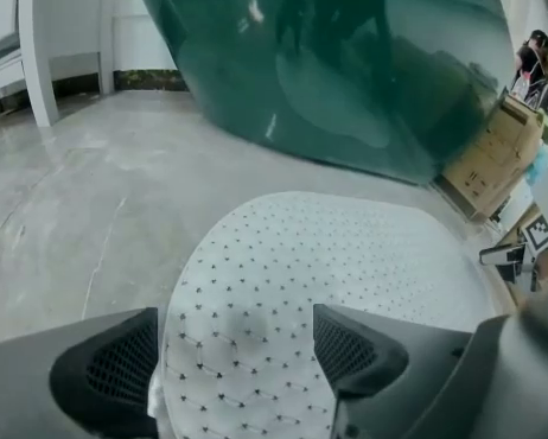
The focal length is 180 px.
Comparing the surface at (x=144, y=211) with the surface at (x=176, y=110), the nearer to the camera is the surface at (x=144, y=211).
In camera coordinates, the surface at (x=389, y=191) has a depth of 429 mm.
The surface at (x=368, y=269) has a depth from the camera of 207 mm.
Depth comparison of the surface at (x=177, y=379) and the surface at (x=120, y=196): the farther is the surface at (x=120, y=196).
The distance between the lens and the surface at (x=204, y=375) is 89 mm.
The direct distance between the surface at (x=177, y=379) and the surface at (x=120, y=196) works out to 195 mm.
